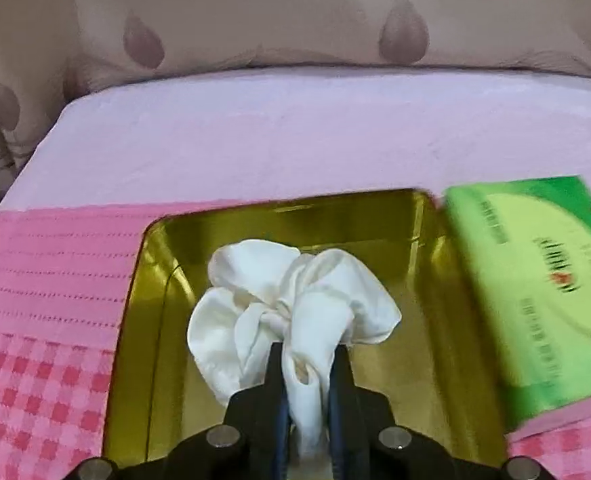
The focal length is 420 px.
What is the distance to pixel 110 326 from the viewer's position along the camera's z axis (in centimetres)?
26.3

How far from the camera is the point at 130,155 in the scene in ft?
1.268

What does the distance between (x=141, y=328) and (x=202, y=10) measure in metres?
0.341

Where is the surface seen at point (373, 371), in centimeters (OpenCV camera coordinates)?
(4.3, 7.4, 22.2)

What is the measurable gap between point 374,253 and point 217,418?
0.470 feet

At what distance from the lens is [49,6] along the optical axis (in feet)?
1.292

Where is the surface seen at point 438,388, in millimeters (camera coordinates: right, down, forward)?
(78, 82, 209)

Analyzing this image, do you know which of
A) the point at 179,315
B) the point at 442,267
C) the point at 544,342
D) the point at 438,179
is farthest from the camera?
the point at 438,179

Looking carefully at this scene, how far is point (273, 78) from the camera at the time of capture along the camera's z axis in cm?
43.8

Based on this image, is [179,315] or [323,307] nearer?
[323,307]

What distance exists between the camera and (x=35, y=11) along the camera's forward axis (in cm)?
38.5

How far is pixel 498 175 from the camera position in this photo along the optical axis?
308 millimetres

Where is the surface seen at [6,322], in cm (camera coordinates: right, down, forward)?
(-23.5, 6.6, 27.3)

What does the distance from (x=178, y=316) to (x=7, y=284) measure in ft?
0.596

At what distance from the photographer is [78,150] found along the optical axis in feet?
1.349

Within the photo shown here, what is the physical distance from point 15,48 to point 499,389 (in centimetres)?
57.9

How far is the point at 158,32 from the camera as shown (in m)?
0.418

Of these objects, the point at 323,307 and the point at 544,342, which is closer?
the point at 323,307

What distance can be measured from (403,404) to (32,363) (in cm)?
25.2

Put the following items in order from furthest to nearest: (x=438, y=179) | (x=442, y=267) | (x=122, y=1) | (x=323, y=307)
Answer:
(x=122, y=1) > (x=438, y=179) > (x=442, y=267) > (x=323, y=307)

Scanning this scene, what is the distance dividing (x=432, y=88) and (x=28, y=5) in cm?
48.9

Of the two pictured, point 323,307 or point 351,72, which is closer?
point 323,307

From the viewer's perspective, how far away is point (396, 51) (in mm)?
400
